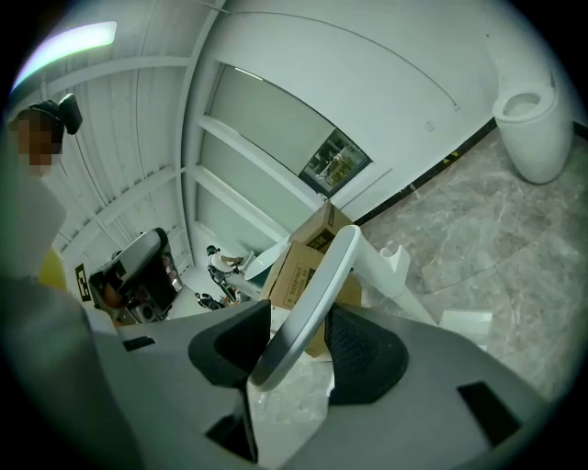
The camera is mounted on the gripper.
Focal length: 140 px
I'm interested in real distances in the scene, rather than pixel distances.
If I drew a straight line from point (x=341, y=208) to point (x=243, y=125), how long would it be? A rough figure will do. Tell me briefly. -> About 1.6 m.
Give the depth of point (x=235, y=195) relative to the camera. A rough figure will do. Tell me briefly. -> Roughly 2.1 m from the viewpoint.
Which of these two is further from the camera: point (x=243, y=125), point (x=286, y=228)? Tell me briefly. -> Point (x=286, y=228) is further.
Hey, which is nearer the camera, point (x=343, y=155) or point (x=410, y=197)? Tell me briefly. -> The closer one is point (x=410, y=197).
